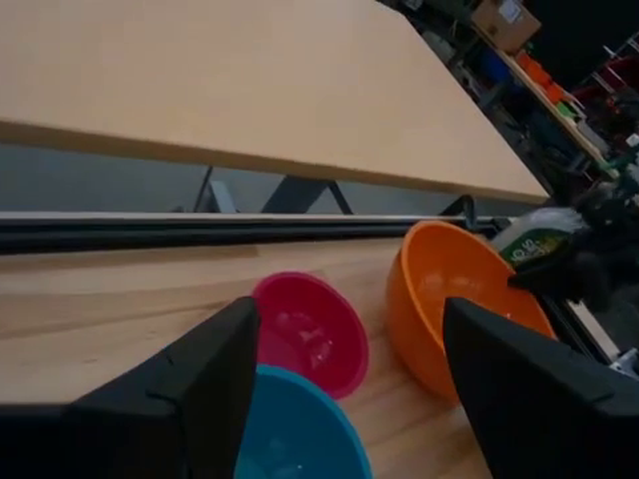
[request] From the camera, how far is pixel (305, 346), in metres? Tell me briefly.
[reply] Measured from the camera, pixel (305, 346) is 0.389 m away.
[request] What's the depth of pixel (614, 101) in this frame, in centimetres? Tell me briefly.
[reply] The z-distance from the camera to pixel (614, 101) is 302.7 cm.
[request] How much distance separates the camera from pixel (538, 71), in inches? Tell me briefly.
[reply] Along the camera's viewing axis, pixel (538, 71) is 113.8 in out.
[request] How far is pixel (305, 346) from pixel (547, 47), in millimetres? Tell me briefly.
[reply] The distance of pixel (305, 346) from pixel (547, 47) is about 4211 mm.
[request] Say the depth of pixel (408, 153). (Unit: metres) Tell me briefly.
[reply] From the lens, pixel (408, 153) is about 0.719 m away.
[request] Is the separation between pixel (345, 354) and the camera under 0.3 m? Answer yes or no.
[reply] no
